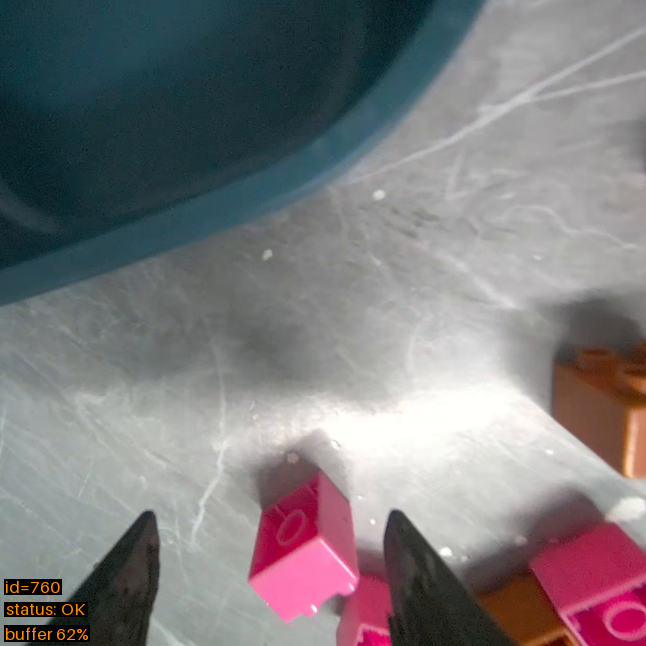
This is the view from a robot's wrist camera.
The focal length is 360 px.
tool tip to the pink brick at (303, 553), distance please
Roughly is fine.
2cm
